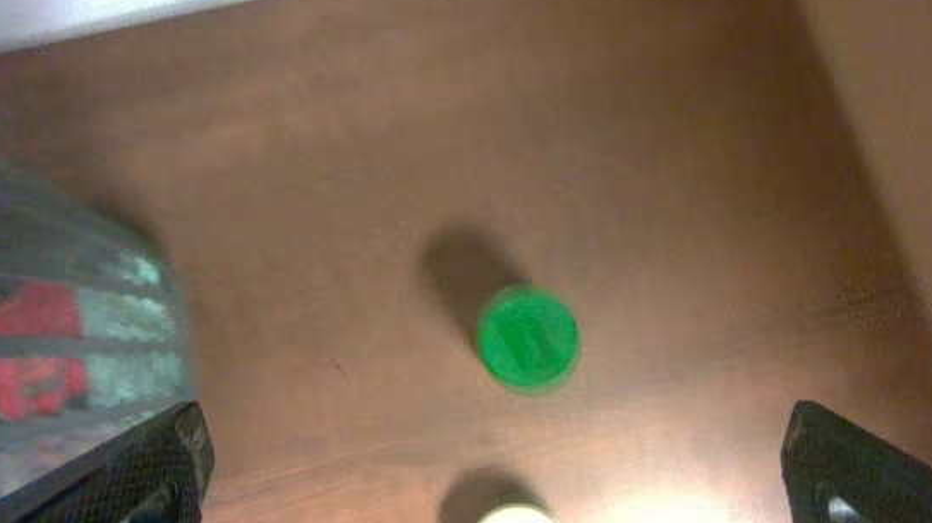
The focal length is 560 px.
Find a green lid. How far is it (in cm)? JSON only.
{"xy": [529, 324], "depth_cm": 36.3}
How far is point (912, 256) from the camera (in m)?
0.472
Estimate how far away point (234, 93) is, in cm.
47.1
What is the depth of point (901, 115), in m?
0.445
